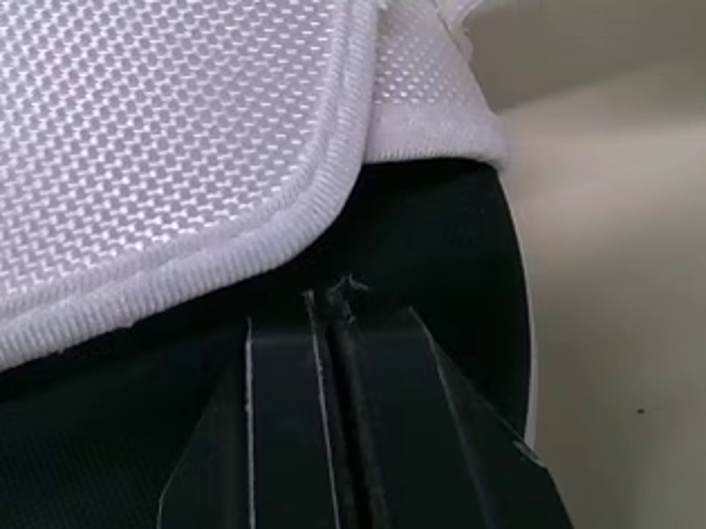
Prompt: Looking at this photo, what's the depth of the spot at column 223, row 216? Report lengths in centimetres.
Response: From where the picture was taken, the spot at column 223, row 216 is about 9.5 cm away.

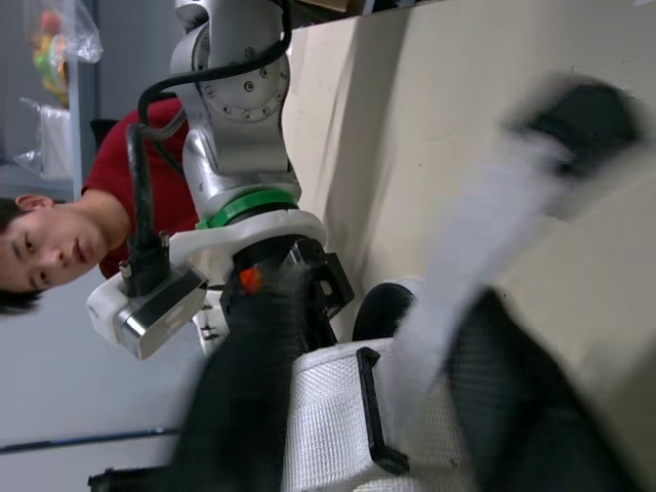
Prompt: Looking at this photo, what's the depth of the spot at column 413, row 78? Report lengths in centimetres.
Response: From where the picture was taken, the spot at column 413, row 78 is about 20.6 cm away.

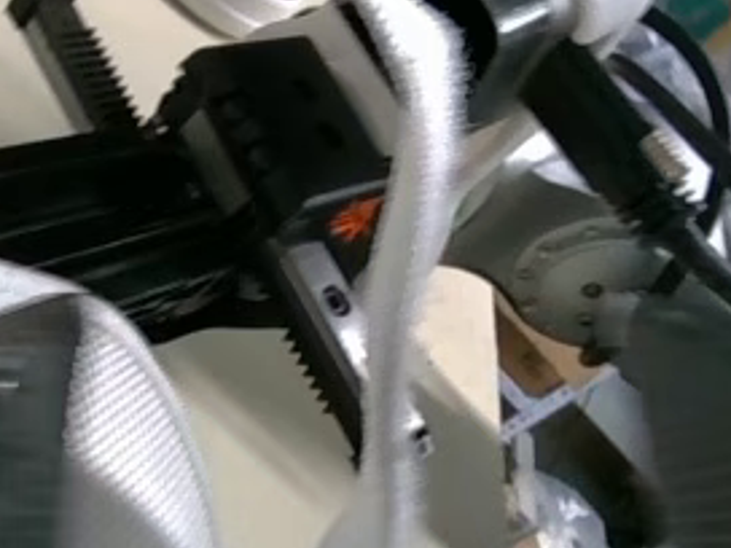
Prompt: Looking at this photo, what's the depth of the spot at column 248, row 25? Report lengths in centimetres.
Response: From where the picture was taken, the spot at column 248, row 25 is about 37.8 cm away.

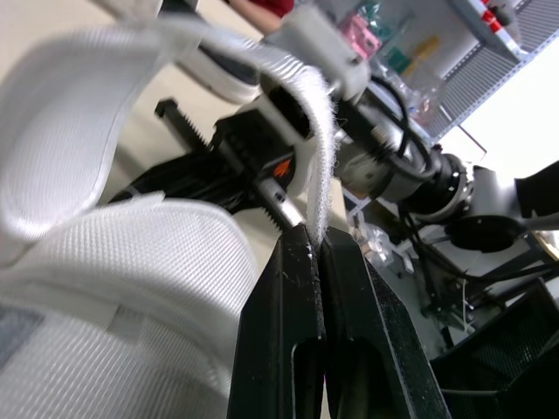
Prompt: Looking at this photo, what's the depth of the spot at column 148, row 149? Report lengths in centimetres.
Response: From where the picture was taken, the spot at column 148, row 149 is about 23.1 cm away.

